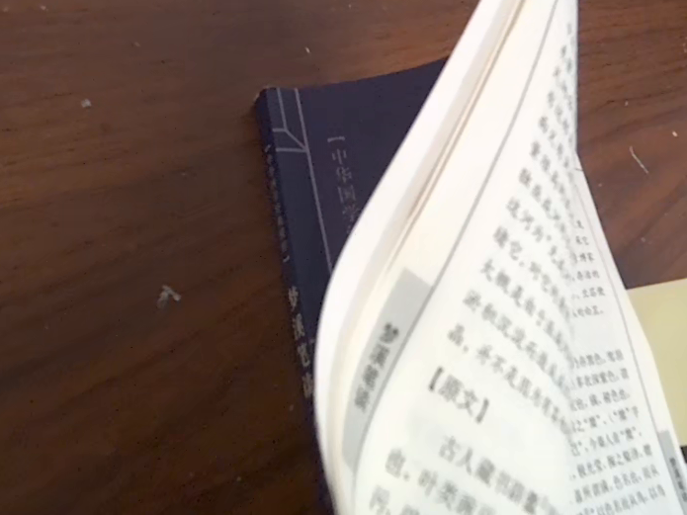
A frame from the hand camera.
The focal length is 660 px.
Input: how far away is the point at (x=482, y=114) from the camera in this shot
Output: 122mm.
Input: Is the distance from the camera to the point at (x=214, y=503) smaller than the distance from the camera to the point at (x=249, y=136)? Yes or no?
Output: Yes.
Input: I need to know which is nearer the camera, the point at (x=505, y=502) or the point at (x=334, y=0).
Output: The point at (x=505, y=502).
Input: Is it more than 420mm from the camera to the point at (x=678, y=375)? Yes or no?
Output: No.
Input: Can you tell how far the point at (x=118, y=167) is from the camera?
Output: 158mm.
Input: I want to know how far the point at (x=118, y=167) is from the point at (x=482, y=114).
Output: 87mm.
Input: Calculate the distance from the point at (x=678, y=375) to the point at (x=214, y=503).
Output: 183mm.
